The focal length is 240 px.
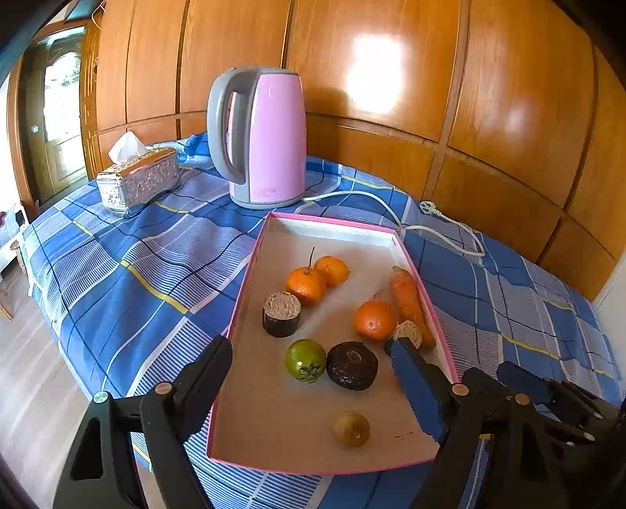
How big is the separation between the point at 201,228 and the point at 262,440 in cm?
29.9

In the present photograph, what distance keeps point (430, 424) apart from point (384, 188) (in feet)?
1.663

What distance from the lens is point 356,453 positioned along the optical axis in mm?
137

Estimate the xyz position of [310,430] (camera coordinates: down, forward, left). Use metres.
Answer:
(0.116, 0.148, 0.001)

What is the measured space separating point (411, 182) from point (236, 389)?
519 millimetres

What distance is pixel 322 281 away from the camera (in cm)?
23.8

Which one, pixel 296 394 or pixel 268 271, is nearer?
pixel 296 394

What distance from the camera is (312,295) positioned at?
9.00 inches

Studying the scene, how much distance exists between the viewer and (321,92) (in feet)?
1.409

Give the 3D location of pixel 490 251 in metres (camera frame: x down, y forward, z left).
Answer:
(-0.045, 0.407, -0.381)

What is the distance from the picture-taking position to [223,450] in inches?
4.89

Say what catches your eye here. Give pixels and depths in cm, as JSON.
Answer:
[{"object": "carrot", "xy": [409, 303], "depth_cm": 23.4}, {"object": "pink tray", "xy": [239, 313], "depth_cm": 19.6}, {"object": "green tomato", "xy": [305, 360], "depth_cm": 16.5}, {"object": "blue plaid cloth", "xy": [128, 274], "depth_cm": 23.6}]

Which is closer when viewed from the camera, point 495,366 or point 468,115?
point 495,366

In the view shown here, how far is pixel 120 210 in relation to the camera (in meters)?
0.353

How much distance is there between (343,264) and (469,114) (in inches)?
17.32

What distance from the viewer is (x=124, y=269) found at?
0.796 ft

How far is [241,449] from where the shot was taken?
0.422 feet

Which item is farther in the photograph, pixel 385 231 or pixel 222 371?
pixel 385 231
